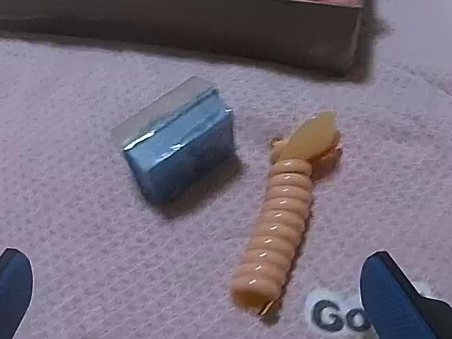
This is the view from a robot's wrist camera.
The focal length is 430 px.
[INFO] the small blue packet near (x=182, y=136) grip opening: 0.043m
